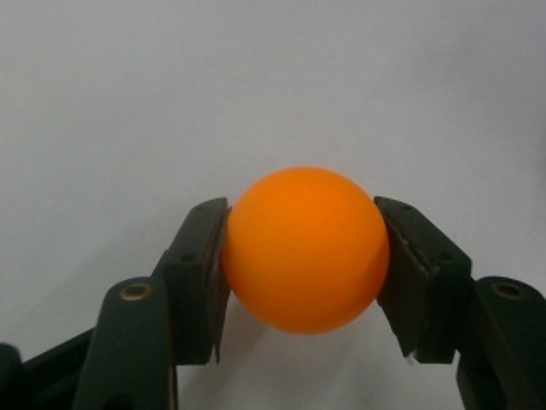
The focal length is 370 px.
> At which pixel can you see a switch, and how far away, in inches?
Can't see any switch
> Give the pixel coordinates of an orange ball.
(x=304, y=248)
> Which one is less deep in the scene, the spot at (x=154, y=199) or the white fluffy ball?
No white fluffy ball visible
